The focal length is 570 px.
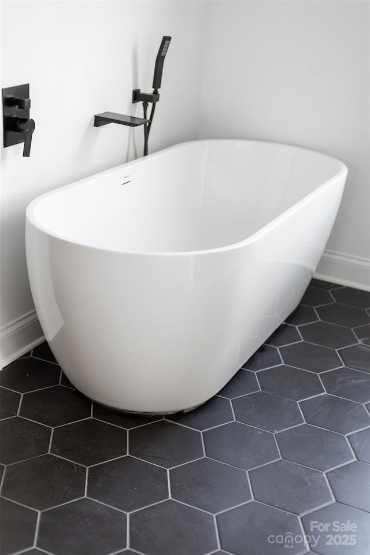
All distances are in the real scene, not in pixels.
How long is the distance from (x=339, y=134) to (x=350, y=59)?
37 cm

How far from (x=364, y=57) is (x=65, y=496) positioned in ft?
7.88

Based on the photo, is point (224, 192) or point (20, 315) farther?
point (224, 192)

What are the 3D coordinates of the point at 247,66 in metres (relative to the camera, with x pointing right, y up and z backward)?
(0.34, 1.14, -3.08)

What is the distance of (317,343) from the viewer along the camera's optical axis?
257cm

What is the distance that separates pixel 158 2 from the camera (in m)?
2.64

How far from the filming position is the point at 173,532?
1596 mm

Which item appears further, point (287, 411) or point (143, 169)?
point (143, 169)

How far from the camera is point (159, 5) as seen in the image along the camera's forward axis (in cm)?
266

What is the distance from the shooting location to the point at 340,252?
3168 millimetres

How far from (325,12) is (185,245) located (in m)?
1.34

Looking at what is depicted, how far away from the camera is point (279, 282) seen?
2.26 m

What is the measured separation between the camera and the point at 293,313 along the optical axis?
281 centimetres

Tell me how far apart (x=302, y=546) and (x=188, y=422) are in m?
0.57

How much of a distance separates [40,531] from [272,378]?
1.08 metres

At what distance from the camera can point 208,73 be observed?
3.20 m

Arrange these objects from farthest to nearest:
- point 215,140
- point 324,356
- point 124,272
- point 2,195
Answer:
point 215,140
point 324,356
point 2,195
point 124,272

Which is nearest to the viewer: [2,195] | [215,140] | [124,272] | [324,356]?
[124,272]

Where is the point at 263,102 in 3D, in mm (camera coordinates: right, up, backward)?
(428, 957, -3113)

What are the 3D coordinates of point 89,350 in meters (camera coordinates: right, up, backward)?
(-0.31, -0.24, -1.87)

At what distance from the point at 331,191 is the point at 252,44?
1037mm

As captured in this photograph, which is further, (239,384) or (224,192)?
(224,192)

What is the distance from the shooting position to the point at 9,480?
1.72m
